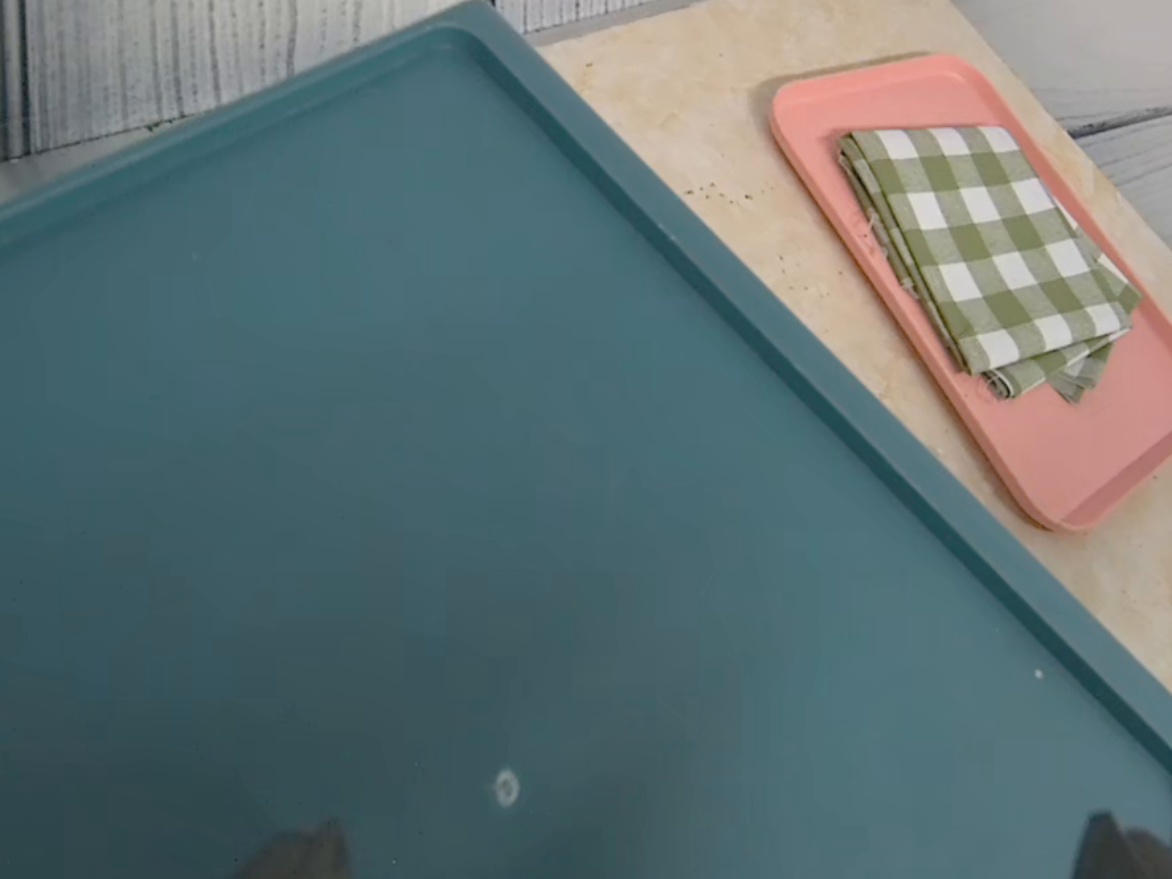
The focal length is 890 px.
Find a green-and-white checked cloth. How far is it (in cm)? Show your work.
Pixel: (1023, 293)
Endpoints: (889, 130), (1094, 383)
Apparent size = sqrt((1094 - 889)**2 + (383 - 130)**2) = 326 px
True size ~ 19.2 cm
Distance = focal length * true size / apparent size = 890 * 19.2 / 326 = 52.4 cm
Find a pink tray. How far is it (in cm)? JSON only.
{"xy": [1068, 453], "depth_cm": 51.1}
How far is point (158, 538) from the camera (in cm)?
11.5
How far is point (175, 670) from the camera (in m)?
0.10
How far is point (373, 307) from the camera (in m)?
0.14
